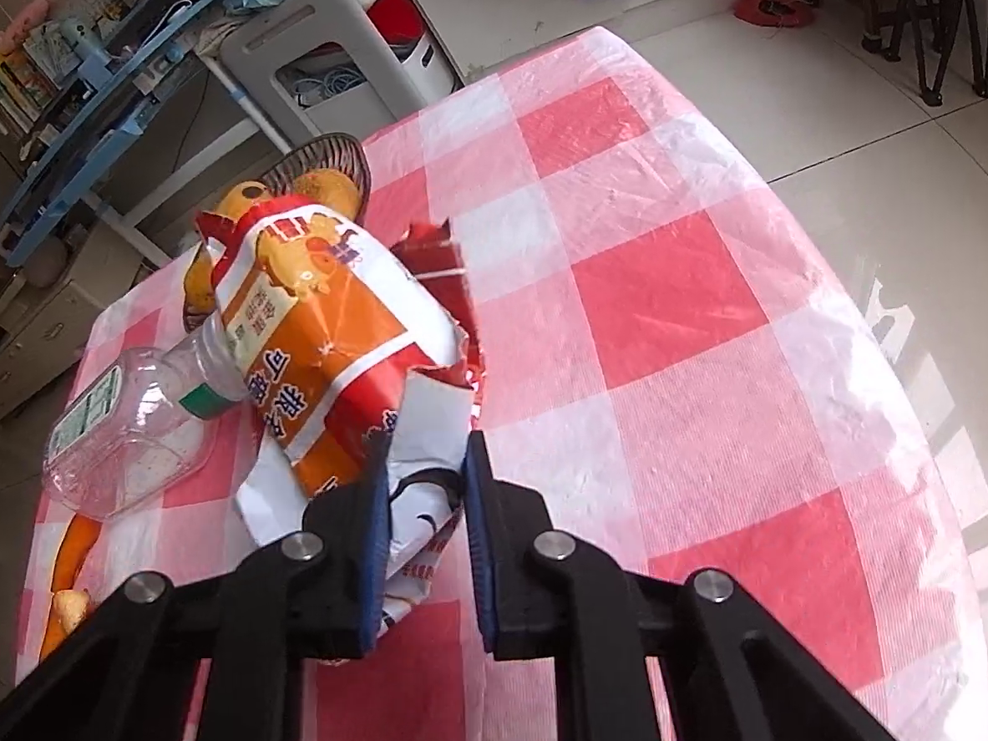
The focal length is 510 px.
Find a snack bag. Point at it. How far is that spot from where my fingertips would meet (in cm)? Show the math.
Where the fingertips would meet: pixel (432, 465), depth: about 12.9 cm
Snack bag: pixel (328, 322), depth: about 15.1 cm
Forward = object depth - fingertip depth = 15.1 - 12.9 = 2.2 cm
Right of the fingertips: about -3.1 cm
Down from the fingertips: about -3.7 cm
Total distance = sqrt(forward^2 + right^2 + down^2) = sqrt(2.2^2 + (-3.1)^2 + (-3.7)^2) = 5.3 cm
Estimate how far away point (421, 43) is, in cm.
100.3
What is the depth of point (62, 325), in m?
1.366
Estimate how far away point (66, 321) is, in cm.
135.5
